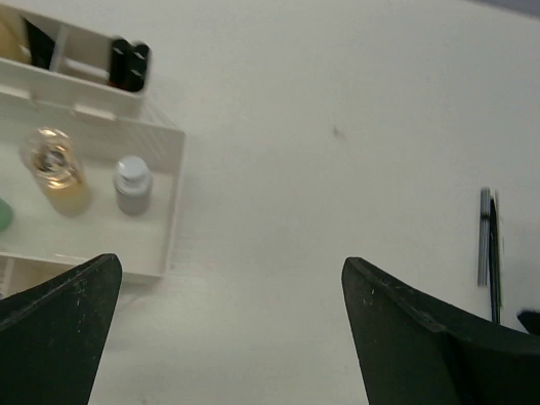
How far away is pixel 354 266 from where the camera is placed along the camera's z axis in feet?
0.46

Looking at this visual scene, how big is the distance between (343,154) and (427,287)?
184 mm

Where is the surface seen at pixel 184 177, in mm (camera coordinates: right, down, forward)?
(-89, -26, 417)

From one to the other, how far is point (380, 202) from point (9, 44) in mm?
394

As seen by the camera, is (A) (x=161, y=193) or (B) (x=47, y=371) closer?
(B) (x=47, y=371)

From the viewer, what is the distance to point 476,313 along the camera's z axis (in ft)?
1.59

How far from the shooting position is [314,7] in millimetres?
537

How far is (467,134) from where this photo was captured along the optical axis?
55.9 centimetres

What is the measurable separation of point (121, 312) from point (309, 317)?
18.9cm

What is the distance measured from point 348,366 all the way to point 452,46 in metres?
0.47

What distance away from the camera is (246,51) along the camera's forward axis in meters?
0.48

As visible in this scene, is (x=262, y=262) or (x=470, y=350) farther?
(x=262, y=262)

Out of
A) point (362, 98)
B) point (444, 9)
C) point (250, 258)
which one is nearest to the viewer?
point (250, 258)

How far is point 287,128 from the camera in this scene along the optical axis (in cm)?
47.2

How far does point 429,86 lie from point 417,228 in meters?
0.20

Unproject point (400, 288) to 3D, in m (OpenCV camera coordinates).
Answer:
(0.035, 0.023, 0.108)

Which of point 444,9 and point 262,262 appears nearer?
point 262,262

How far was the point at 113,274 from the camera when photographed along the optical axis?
0.462 feet

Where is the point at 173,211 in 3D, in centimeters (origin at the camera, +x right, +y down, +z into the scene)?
(-9.1, 0.9, 37.5)

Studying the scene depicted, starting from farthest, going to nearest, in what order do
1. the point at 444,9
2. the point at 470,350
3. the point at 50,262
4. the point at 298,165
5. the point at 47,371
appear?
the point at 444,9, the point at 298,165, the point at 50,262, the point at 47,371, the point at 470,350

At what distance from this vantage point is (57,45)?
0.909 feet

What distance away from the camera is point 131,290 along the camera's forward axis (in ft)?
1.21

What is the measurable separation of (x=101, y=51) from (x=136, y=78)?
32mm
